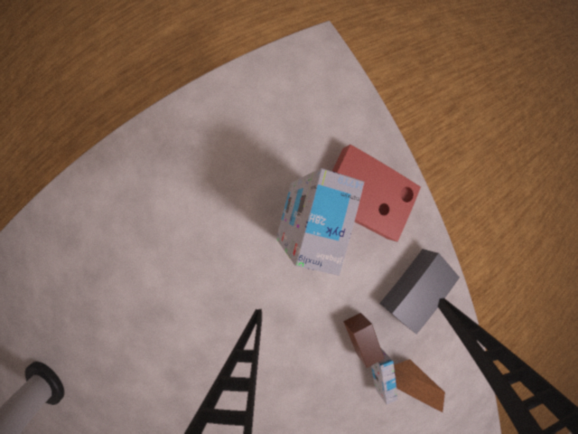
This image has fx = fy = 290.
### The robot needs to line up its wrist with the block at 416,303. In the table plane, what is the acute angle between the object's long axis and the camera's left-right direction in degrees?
about 49 deg

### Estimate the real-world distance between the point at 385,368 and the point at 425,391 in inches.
about 3.3 inches

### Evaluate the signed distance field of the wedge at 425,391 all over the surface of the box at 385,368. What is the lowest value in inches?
about 0.4 inches

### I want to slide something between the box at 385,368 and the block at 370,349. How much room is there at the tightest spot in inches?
about 0.2 inches

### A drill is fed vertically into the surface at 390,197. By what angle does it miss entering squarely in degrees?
about 0 deg

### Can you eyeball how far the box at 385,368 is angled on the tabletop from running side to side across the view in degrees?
about 75 deg

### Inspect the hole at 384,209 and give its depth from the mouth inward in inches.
about 0.6 inches

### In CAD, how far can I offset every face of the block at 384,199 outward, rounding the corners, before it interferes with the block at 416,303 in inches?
about 2.4 inches

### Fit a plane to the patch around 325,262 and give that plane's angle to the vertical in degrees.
about 90 deg

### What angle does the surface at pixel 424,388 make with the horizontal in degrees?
about 71 deg

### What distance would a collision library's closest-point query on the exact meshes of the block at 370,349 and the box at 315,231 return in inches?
about 5.3 inches

